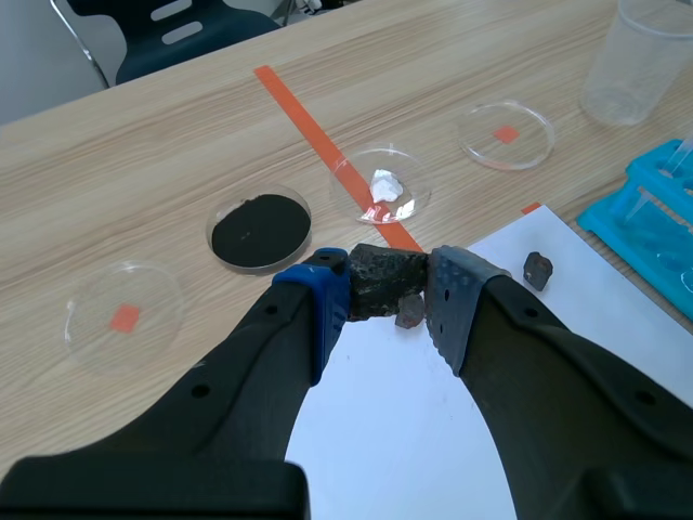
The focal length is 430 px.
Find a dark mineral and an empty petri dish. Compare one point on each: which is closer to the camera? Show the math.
Dark mineral: at (380, 282), depth ≈ 14.5 cm
Empty petri dish: at (121, 314), depth ≈ 33.0 cm
Depths: 14.5 < 33.0
Closer: dark mineral
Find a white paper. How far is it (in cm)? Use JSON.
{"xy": [432, 412], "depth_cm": 28.4}
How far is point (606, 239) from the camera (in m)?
0.344
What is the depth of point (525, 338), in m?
0.094
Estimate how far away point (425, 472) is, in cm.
26.5
